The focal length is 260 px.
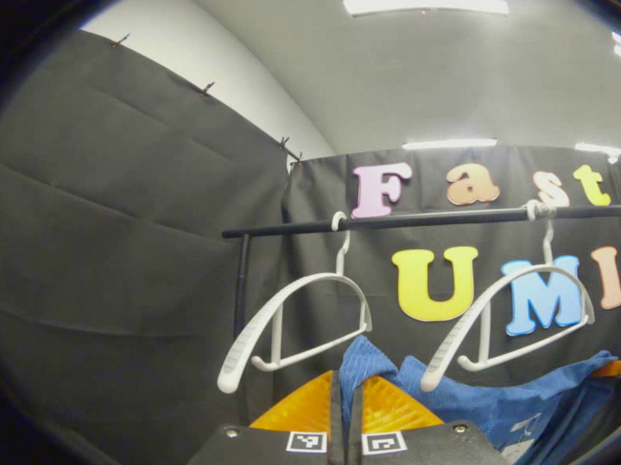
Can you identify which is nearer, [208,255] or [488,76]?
[208,255]

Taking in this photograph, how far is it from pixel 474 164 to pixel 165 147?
4.382 ft

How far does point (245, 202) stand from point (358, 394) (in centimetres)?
110.3

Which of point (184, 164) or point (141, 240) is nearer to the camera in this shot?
point (141, 240)

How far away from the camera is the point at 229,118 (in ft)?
3.640

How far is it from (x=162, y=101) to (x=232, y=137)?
42.3 centimetres

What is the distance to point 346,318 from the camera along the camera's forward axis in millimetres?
925

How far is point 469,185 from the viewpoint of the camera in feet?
3.125

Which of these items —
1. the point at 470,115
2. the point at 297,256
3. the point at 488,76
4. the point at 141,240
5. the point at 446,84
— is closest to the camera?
the point at 141,240

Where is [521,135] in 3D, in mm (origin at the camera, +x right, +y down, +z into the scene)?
(2139, -1203, 1760)

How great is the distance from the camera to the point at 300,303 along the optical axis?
40.80 inches

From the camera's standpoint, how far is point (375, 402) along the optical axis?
0.296 ft

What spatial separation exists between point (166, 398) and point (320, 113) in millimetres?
2749

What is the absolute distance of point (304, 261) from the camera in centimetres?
109.9

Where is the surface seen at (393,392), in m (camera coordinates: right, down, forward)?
(0.039, 0.090, 0.096)

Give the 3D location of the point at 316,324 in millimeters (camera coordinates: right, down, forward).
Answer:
(16, 424, 970)

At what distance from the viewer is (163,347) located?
66.8 cm

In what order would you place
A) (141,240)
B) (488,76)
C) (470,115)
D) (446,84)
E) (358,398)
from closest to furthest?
(358,398) → (141,240) → (488,76) → (446,84) → (470,115)

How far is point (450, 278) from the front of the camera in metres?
0.831

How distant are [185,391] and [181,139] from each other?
1.085 metres

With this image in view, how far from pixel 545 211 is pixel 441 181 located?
0.887 metres

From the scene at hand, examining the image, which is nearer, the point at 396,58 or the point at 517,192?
the point at 517,192

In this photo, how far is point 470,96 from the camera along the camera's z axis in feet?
5.318
